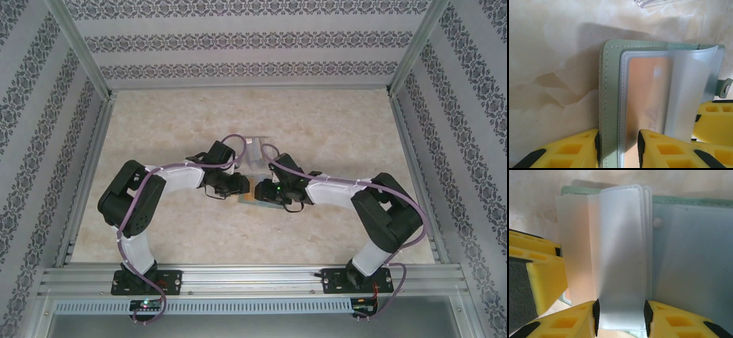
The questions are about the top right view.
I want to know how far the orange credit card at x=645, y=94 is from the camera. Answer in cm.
The depth is 9.7 centimetres.
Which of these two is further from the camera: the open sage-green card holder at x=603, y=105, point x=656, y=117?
That's point x=656, y=117.
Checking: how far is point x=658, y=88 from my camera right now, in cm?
Somewhere near 10.5 centimetres.
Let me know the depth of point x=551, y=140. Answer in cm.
7.6 centimetres, roughly.
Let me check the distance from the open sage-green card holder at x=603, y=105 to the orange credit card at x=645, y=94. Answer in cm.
Roughly 3.3 centimetres in a straight line.
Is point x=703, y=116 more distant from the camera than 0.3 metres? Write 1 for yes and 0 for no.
0
